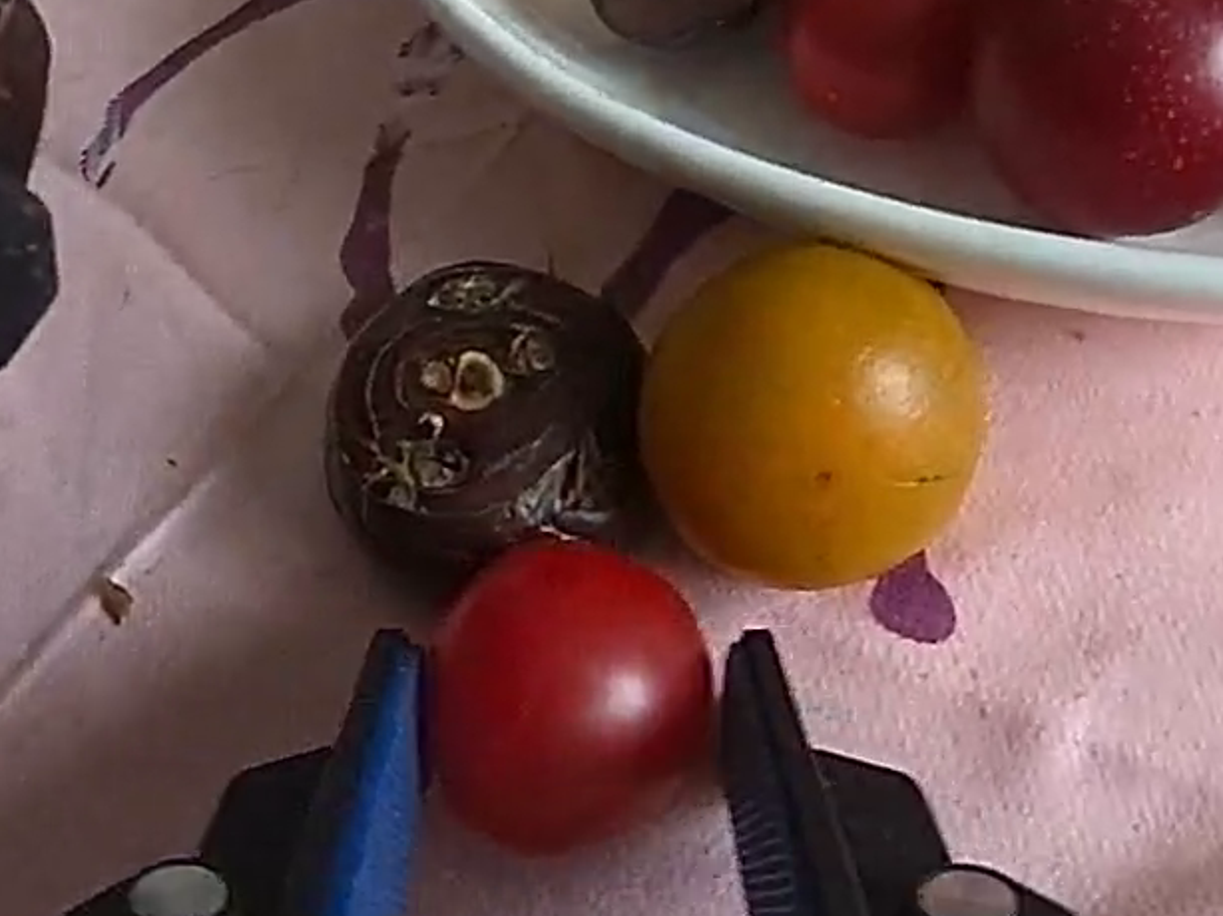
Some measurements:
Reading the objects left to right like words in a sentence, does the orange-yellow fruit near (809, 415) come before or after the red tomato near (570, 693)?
After.
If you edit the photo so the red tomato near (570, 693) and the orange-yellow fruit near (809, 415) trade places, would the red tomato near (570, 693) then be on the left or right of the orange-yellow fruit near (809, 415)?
Right.
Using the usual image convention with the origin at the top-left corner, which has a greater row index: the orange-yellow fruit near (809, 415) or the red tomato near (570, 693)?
The red tomato.
